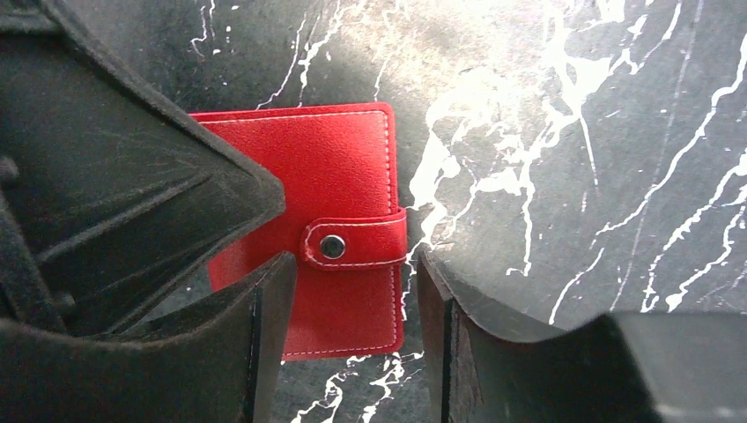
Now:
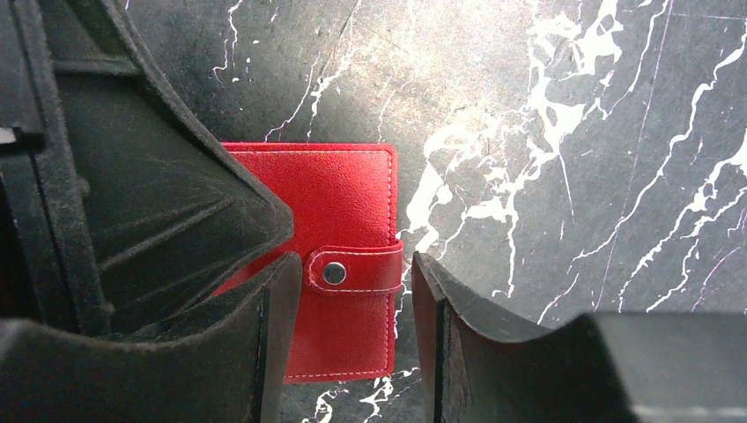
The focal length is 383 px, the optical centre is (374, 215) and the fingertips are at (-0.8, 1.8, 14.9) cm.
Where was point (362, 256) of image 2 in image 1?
[361, 227]
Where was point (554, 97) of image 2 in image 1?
[574, 51]
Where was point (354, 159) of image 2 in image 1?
[346, 121]
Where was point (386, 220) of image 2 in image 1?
[386, 187]
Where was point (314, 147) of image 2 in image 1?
[302, 111]
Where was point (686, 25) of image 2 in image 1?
out of view
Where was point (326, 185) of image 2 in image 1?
[317, 152]
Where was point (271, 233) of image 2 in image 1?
[259, 207]
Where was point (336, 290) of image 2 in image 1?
[335, 264]
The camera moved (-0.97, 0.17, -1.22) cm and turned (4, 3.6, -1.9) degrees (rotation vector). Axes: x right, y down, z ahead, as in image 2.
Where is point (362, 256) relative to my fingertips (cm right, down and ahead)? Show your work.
Same point in image 1: (361, 227)
Lens distortion: small
Without the rotation = (361, 227) rotated by (-4, -3.6, 1.9) degrees = (336, 253)
Disparity in x = 336 - 362 = -26 px
Pixels from centre = 336 - 374 = -38 px
Depth = (focal length × move right - pixels from centre × move ahead) / disparity = (383 × (-0.97) - (-38) × (-1.22)) / (-26) = (-371.51 - 46.36) / (-26) = -417.87 / (-26) = 16.1 cm
Right of the camera = (x - centre x) × depth / focal length = (362 - 374) × 16.1 / 383 = -0.5 cm
Down from the camera = (y - centre y) × depth / focal length = (256 - 215) × 16.1 / 383 = 1.7 cm
Offset = (right, down, depth) - fingertips = (-0.5, 1.7, 16.1) - (-0.8, 1.8, 14.9) = (0.3, -0.1, 1.2) cm
If I closed now, would that point be between the fingertips? maybe
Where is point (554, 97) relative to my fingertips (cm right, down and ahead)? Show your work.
Same point in image 1: (574, 51)
Lens distortion: small
Without the rotation = (574, 51) rotated by (-4, -3.6, 1.9) degrees = (544, 92)
Disparity in x = 544 - 554 = -10 px
Pixels from centre = 544 - 374 = 170 px
Depth = (focal length × move right - pixels from centre × move ahead) / disparity = (383 × (-0.97) - 170 × (-1.22)) / (-10) = (-371.51 - (-207.4)) / (-10) = -164.11 / (-10) = 16.4 cm
Right of the camera = (x - centre x) × depth / focal length = (554 - 374) × 16.4 / 383 = 7.7 cm
Down from the camera = (y - centre y) × depth / focal length = (97 - 215) × 16.4 / 383 = -5.1 cm
Offset = (right, down, depth) - fingertips = (7.7, -5.1, 16.4) - (-0.8, 1.8, 14.9) = (8.5, -6.9, 1.5) cm
If I closed now, would that point be between the fingertips? no
